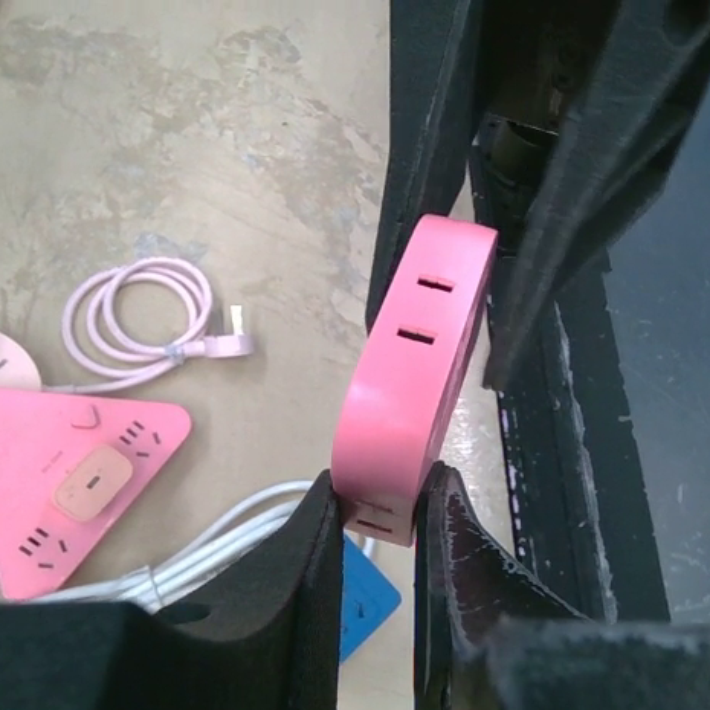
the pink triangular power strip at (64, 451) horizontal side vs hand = left
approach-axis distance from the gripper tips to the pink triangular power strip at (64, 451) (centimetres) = 15.2
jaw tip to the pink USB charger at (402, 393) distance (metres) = 0.037
